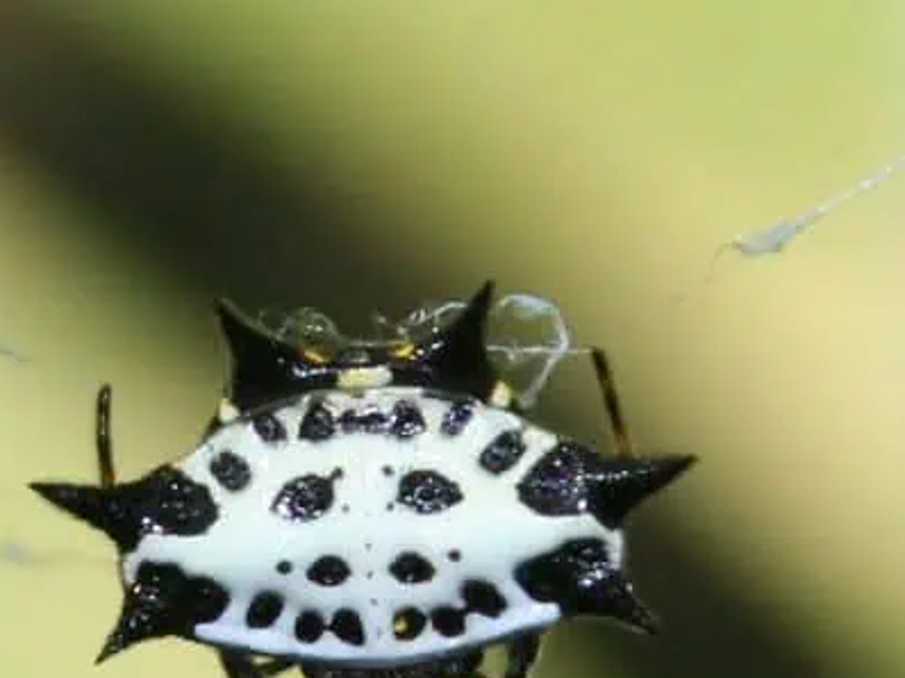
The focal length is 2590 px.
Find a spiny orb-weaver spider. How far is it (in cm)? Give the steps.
Pixel: (371, 519)
Endpoints: (44, 497), (690, 465)
Span in the image = √((690 - 44)² + (497 - 465)²) = 647 px
Real span ≈ 1.2 cm
Depth = focal length · real span / span in the image = 2590 · 1.2 / 647 = 4.8 cm
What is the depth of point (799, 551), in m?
0.06
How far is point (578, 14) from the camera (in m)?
0.05
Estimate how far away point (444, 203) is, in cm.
5.5
